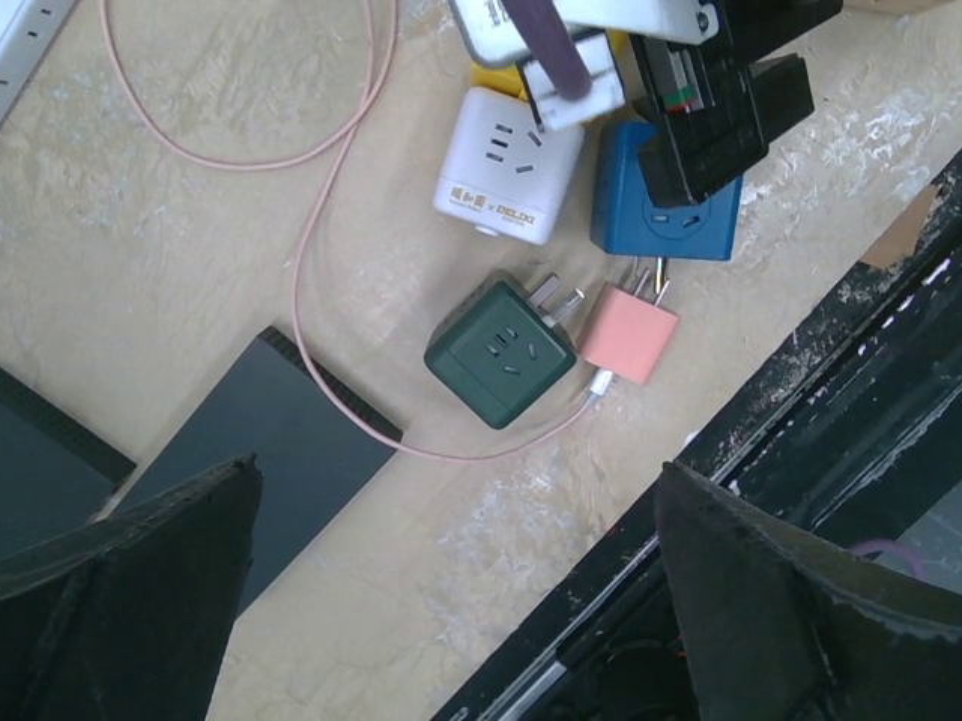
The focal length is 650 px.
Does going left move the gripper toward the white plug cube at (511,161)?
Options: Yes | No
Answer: No
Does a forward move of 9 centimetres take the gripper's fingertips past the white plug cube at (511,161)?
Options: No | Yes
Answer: No
